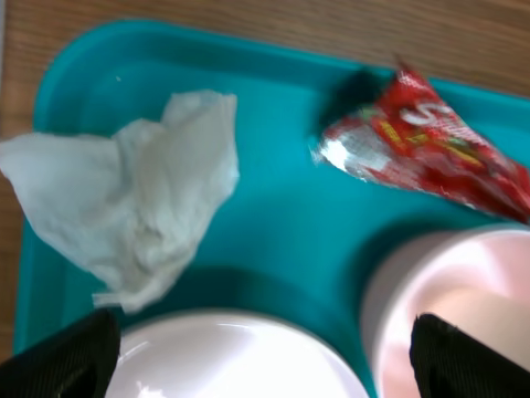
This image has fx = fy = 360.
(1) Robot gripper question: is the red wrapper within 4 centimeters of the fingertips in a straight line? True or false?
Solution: False
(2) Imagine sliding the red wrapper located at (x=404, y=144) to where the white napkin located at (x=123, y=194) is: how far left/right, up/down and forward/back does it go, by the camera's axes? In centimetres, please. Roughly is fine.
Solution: 12 to the left, 2 down, 0 back
